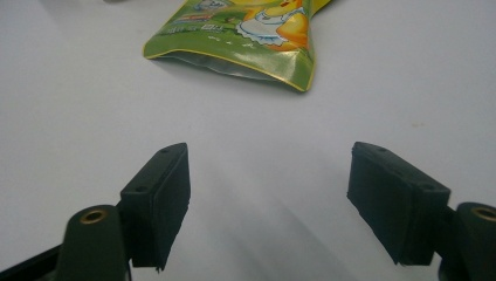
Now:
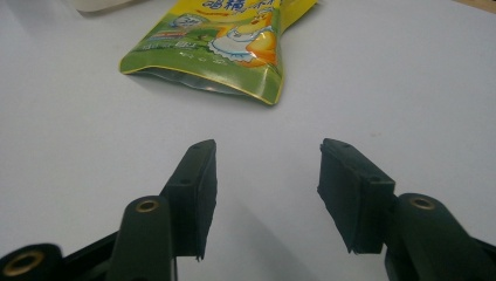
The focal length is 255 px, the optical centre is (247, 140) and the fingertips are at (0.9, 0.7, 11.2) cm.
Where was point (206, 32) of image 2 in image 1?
[233, 14]
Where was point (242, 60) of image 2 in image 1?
[272, 43]
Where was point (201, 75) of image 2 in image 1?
[228, 59]
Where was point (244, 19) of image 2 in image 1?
[272, 2]
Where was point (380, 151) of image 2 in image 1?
[423, 143]
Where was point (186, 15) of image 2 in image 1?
out of view
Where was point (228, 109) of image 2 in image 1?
[256, 96]
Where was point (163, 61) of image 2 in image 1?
[188, 45]
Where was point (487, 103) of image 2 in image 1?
out of view
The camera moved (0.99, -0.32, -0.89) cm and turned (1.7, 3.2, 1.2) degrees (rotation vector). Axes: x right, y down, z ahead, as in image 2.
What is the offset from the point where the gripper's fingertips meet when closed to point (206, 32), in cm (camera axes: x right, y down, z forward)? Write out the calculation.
Match in image 1: (233, 14)
Lens distortion: small
Corrected for the turn = (233, 14) rotated by (-1.7, -3.2, -1.2) degrees = (216, 23)
Parallax in x = 216 - 206 = 10 px
Pixels from centre = 216 - 247 = -31 px
Depth = (focal length * move right - pixels from centre * move ahead) / parallax = (255 * 0.99 - (-31) * (-0.89)) / 10 = (252.45 - 27.59) / 10 = 224.86 / 10 = 22.5 cm
Right of the camera = (x - centre x) * depth / focal length = (206 - 247) * 22.5 / 255 = -3.6 cm
Down from the camera = (y - centre y) * depth / focal length = (32 - 140) * 22.5 / 255 = -9.5 cm
From the fingertips = (right, down, depth) - fingertips = (-3.6, -9.5, 22.5) - (0.9, 0.7, 11.2) = (-4.5, -10.2, 11.3) cm
Between the fingers? no
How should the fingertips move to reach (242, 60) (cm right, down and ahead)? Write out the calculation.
Match in image 1: (272, 43)
Lens distortion: small
Corrected for the turn = (272, 43) rotated by (-1.7, -3.2, -1.2) degrees = (256, 52)
Parallax in x = 256 - 242 = 14 px
Pixels from centre = 256 - 247 = 9 px
Depth = (focal length * move right - pixels from centre * move ahead) / parallax = (255 * 0.99 - 9 * (-0.89)) / 14 = (252.45 - (-8.01)) / 14 = 260.46 / 14 = 18.6 cm
Right of the camera = (x - centre x) * depth / focal length = (242 - 247) * 18.6 / 255 = -0.4 cm
Down from the camera = (y - centre y) * depth / focal length = (60 - 140) * 18.6 / 255 = -5.8 cm
From the fingertips = (right, down, depth) - fingertips = (-0.4, -5.8, 18.6) - (0.9, 0.7, 11.2) = (-1.3, -6.5, 7.4) cm
Between the fingers? no
